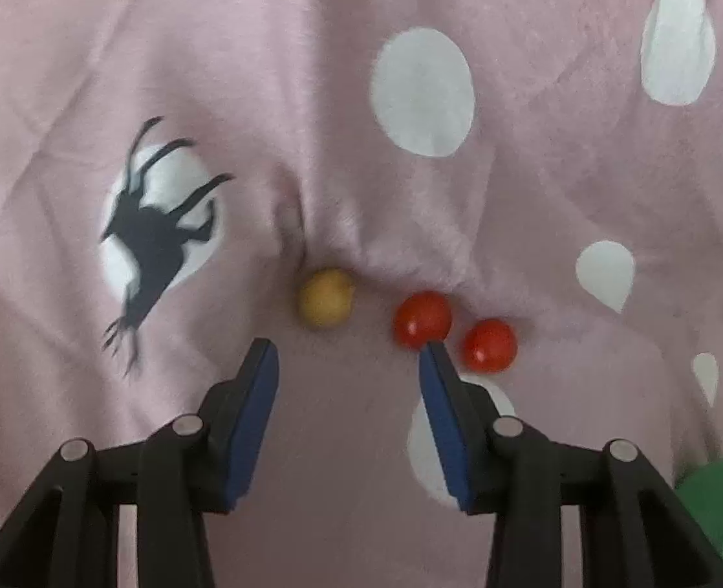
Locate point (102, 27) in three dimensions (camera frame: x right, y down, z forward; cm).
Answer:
(-14.1, -13.9, 14.3)

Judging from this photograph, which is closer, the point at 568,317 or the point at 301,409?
the point at 301,409

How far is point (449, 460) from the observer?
3.33 inches

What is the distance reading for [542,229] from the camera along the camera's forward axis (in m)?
0.23

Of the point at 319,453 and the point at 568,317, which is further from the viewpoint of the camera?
the point at 568,317

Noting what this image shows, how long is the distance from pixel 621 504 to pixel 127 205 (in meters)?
0.19

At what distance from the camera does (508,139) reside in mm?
213

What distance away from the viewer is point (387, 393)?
18.6 centimetres

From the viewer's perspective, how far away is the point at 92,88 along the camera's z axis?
151 mm

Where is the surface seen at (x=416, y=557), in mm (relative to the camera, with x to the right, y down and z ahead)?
(26, 124, 156)

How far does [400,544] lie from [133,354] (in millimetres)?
141

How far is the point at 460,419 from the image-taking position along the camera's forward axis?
0.278 ft

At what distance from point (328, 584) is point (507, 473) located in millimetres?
122

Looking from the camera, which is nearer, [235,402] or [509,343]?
[235,402]

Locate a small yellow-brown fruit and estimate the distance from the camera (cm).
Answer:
(325, 297), 17.8 cm

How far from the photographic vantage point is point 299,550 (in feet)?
0.46

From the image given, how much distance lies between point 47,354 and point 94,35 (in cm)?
16.6

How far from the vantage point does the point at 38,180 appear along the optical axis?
0.468ft
